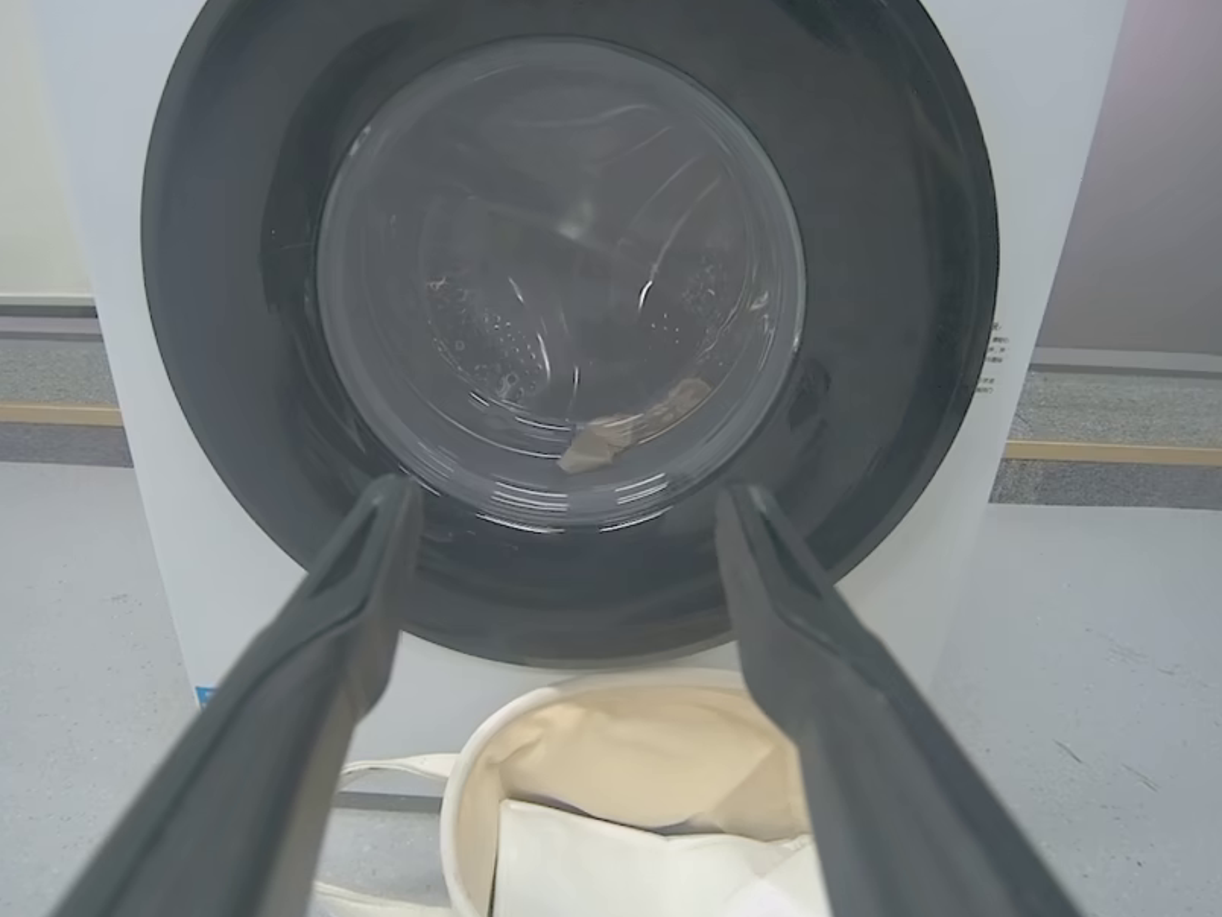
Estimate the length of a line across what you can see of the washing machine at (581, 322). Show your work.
Actual size ≈ 58.3 cm
Opposite edges: (101, 322), (1038, 322)
Size in the image = 1038 − 101 = 937 px
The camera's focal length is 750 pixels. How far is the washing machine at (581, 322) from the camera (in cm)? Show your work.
Distance from the camera = focal length × actual size / size in the image = 750 × 58.3 / 937 = 46.7 cm
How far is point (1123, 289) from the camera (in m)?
1.332
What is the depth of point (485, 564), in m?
0.513
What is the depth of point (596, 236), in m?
0.475
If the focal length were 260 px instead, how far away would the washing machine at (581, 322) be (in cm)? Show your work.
Distance from the camera = focal length × actual size / size in the image = 260 × 58.3 / 937 = 16.2 cm
